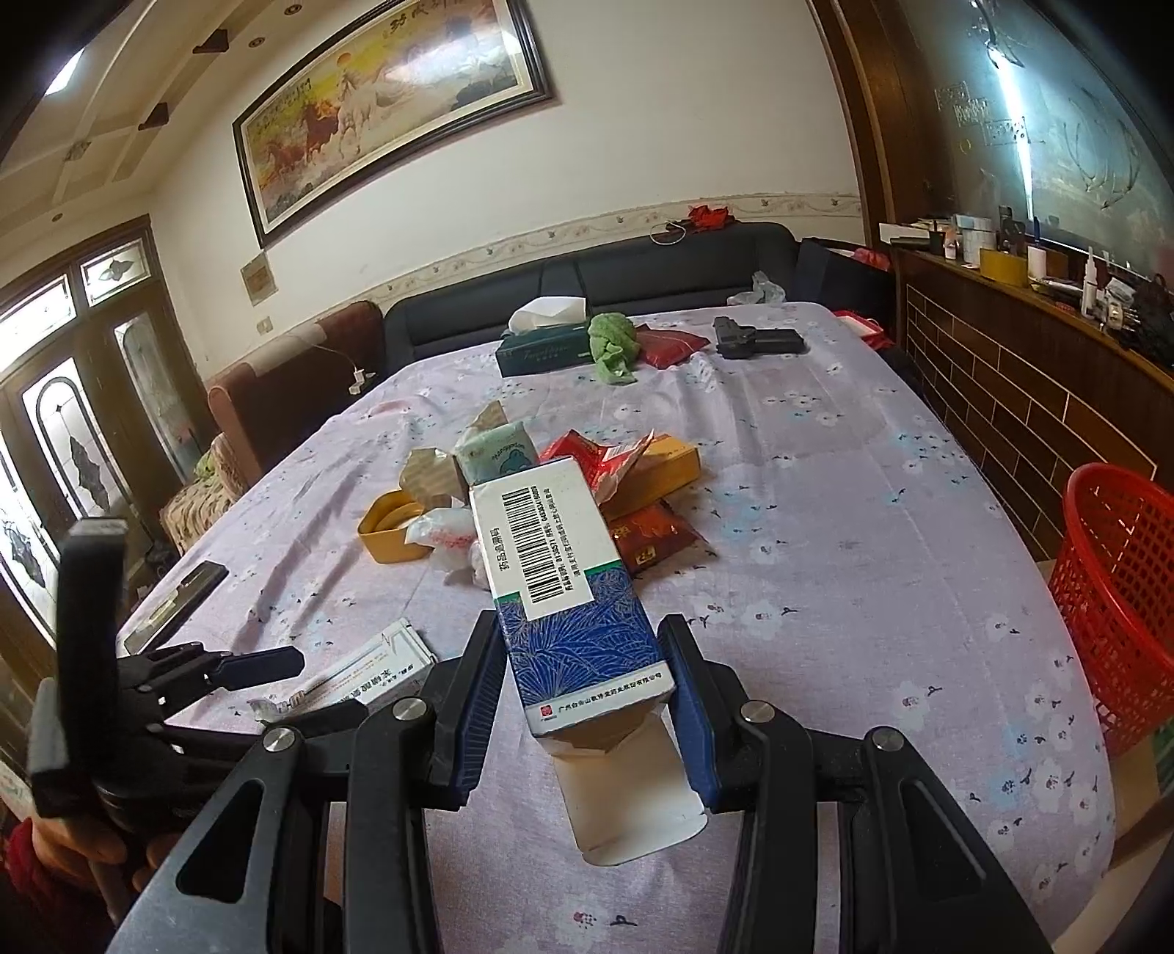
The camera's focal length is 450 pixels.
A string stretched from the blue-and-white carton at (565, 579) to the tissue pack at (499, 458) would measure 8.7 inches.
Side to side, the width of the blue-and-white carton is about 1.2 inches.
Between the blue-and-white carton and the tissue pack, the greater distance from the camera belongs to the tissue pack.
